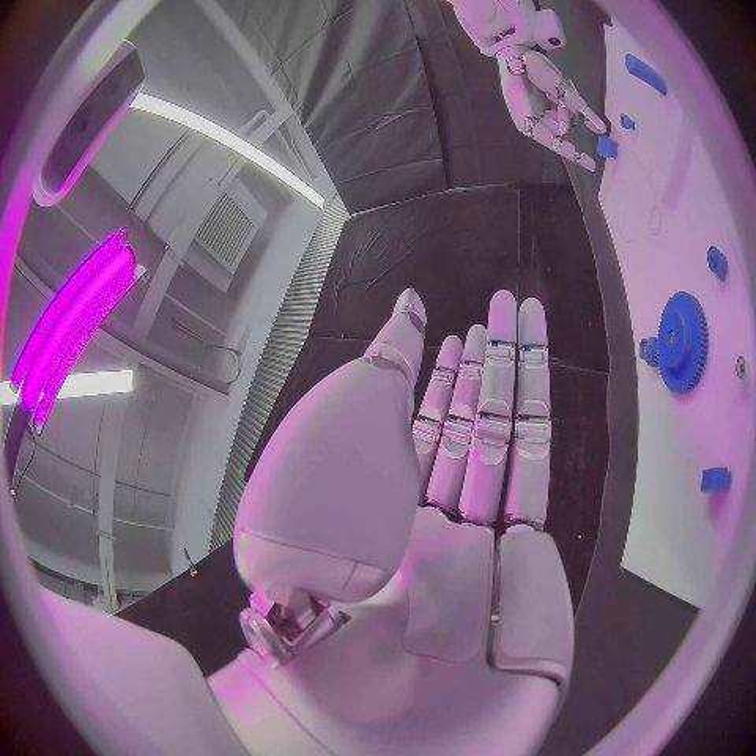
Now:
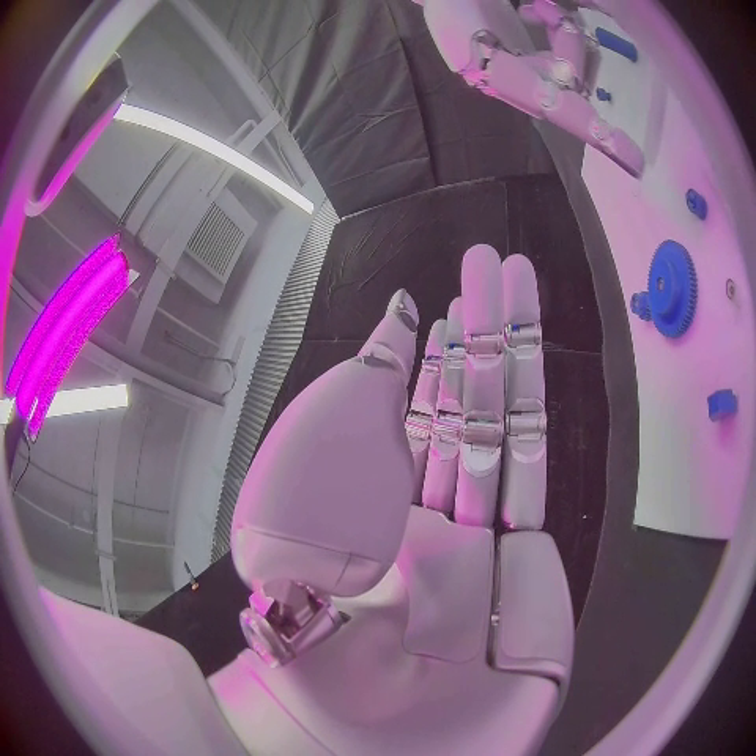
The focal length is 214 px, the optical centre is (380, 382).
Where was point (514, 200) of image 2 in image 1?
[526, 209]
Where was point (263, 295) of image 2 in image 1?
[271, 287]
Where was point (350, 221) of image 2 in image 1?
[360, 218]
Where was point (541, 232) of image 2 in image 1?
[552, 243]
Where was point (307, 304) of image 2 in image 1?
[315, 299]
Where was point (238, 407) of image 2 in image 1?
[242, 397]
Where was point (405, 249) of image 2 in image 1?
[415, 251]
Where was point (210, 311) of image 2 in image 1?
[217, 299]
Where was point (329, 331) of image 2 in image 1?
[336, 329]
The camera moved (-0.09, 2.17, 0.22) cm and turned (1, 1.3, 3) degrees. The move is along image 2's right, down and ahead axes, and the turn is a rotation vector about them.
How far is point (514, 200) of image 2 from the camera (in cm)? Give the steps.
Match in image 1: (526, 209)
Lens distortion: too large to triangulate
Estimated depth: about 79.8 cm
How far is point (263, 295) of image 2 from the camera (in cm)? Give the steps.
Match in image 1: (271, 287)
Lens distortion: too large to triangulate
Estimated depth: about 174.5 cm
